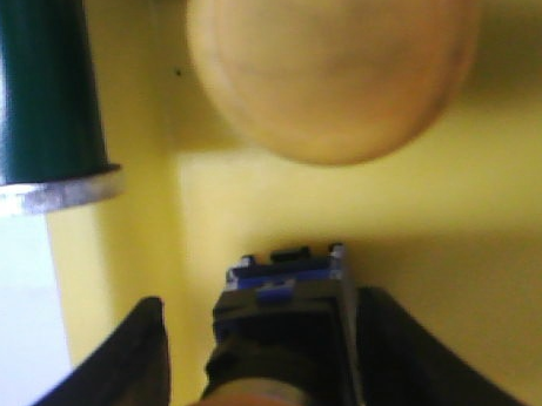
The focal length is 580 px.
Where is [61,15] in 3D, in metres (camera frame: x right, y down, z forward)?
(-0.035, -0.032, 0.096)

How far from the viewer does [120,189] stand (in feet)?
0.356

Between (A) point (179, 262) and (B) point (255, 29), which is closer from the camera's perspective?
(B) point (255, 29)

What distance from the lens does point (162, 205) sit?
0.527 feet

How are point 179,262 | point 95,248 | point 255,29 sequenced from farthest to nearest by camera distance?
point 179,262
point 95,248
point 255,29

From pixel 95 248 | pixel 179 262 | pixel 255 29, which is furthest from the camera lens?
pixel 179 262

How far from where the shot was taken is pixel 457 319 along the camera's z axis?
0.161 meters

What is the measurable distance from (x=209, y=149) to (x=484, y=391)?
101 millimetres

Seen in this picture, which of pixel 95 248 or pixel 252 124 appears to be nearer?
pixel 252 124

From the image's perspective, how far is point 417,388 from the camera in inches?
3.16

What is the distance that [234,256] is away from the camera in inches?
6.57

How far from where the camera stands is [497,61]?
145mm

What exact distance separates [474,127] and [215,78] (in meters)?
0.090

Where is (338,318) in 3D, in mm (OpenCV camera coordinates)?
(14, 24, 124)

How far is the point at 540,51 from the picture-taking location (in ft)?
0.470

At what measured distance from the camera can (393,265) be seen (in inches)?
6.32

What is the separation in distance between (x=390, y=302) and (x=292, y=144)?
0.131 feet

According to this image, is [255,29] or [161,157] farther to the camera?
[161,157]

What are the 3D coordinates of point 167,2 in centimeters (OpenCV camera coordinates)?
(-2.7, -5.2, 15.0)

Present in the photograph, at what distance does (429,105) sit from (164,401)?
6.3 centimetres

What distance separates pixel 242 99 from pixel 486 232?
0.320 feet

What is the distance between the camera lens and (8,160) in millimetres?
94

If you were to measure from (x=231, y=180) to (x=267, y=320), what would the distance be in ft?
0.164
